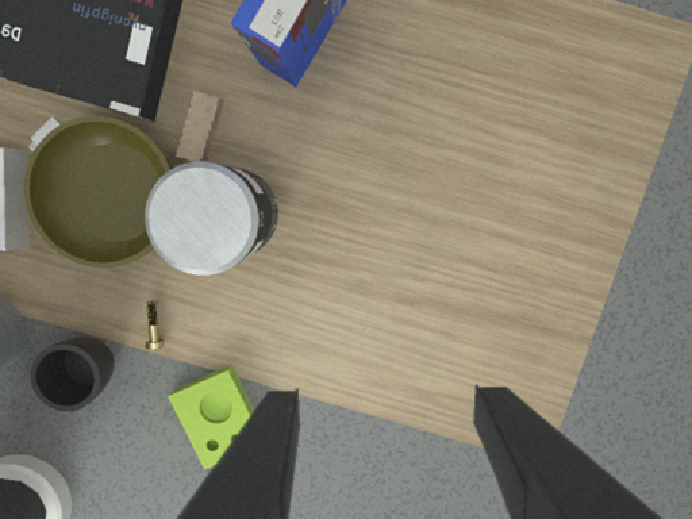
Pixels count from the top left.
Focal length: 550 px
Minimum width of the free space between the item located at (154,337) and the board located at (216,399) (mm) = 39 mm
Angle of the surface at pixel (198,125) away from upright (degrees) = 90 degrees
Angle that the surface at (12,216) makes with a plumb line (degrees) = 0 degrees
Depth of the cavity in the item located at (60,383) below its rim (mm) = 37 mm
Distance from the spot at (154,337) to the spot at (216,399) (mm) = 75 mm
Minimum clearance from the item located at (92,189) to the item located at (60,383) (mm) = 63 mm
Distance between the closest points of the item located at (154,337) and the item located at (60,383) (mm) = 30 mm
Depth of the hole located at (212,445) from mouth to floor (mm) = 11 mm
